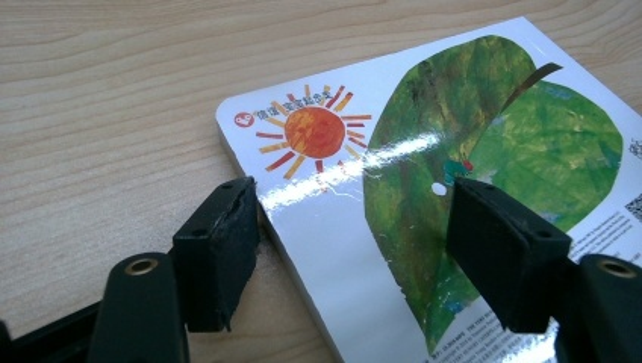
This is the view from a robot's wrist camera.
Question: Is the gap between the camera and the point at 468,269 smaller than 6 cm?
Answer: No

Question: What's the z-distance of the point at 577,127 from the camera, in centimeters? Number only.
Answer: 14.5

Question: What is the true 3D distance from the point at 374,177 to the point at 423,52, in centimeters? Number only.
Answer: 7.6

